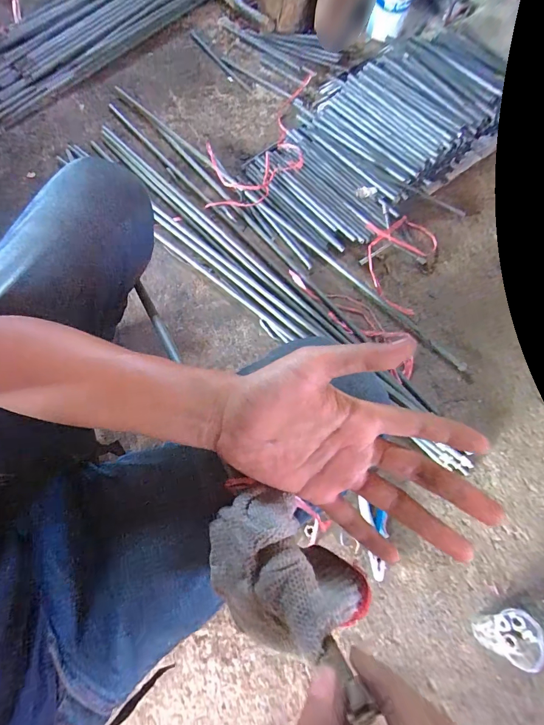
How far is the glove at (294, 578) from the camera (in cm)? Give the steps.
Edge pixels: (211, 523), (322, 654)
Real size ~ 10.8 cm
Size in pixels = sqrt((322 - 211)**2 + (654 - 523)**2) = 172 px
Focal length ~ 350 px
Distance = focal length * real size / size in pixels = 350 * 10.8 / 172 = 22.0 cm
